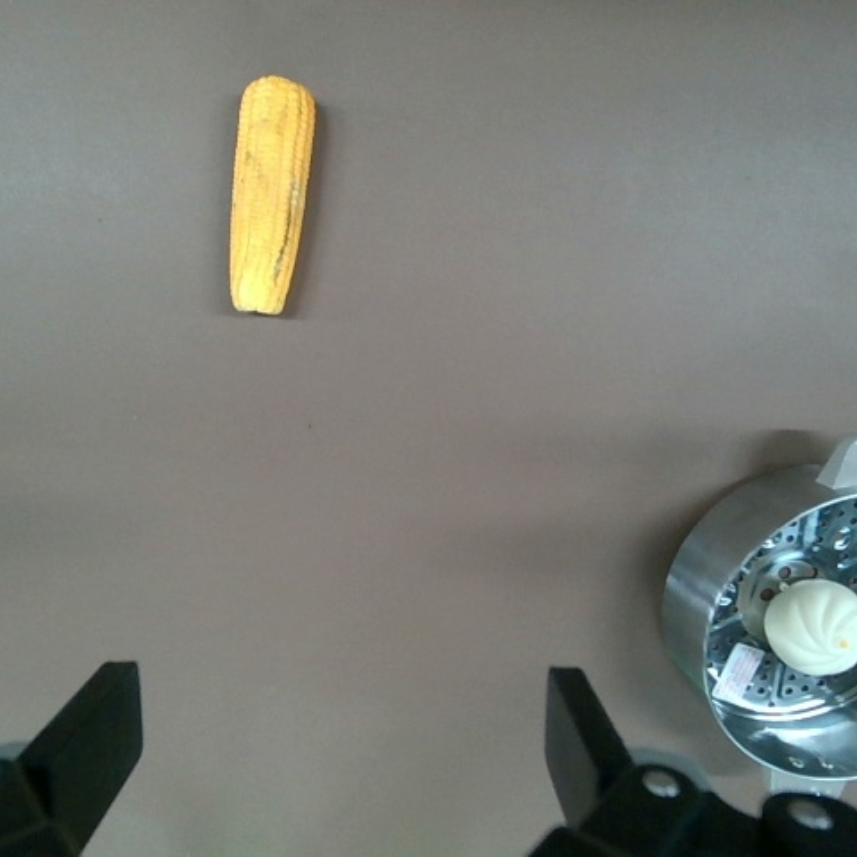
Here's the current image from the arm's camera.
For the fingers to line up with the yellow cob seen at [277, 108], the hand should shift 0.06 metres left.
Measured along the approach axis, the fingertips are short of the yellow cob by 0.31 metres.
In my own camera frame, to point at the yellow cob I have to go up.
